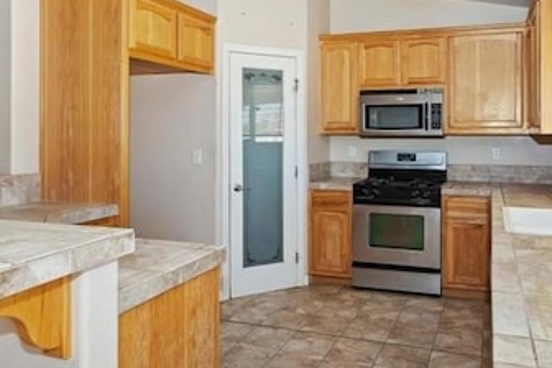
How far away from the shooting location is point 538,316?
3.66 ft

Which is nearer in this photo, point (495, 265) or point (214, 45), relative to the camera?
point (495, 265)

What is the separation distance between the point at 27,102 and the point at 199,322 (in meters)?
2.19

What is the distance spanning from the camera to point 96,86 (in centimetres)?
304

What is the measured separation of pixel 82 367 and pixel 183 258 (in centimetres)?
52

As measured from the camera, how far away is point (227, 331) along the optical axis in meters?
3.45

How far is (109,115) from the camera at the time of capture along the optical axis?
3.02 metres

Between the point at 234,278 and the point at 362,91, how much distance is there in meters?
1.98

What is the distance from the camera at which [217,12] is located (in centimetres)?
371

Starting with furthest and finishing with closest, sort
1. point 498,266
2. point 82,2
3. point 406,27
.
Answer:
point 406,27 → point 82,2 → point 498,266

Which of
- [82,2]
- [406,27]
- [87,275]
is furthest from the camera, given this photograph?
[406,27]

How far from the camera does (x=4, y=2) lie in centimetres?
304

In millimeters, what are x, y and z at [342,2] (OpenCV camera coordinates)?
(685, -1855, 4659)

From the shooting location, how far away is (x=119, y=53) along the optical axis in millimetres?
2914

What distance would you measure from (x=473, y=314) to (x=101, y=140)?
288 centimetres

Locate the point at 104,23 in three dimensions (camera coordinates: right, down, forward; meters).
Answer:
(-1.03, -0.98, 2.94)

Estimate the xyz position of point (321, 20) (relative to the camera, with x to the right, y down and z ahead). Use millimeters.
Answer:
(444, -1582, 4449)

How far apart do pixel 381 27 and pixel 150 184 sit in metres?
2.62

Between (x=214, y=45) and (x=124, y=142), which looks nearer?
(x=124, y=142)

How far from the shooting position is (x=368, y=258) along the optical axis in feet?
13.5

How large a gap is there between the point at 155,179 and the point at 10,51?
1412mm

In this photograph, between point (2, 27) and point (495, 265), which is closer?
point (495, 265)

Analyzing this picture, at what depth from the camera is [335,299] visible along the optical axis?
398 centimetres
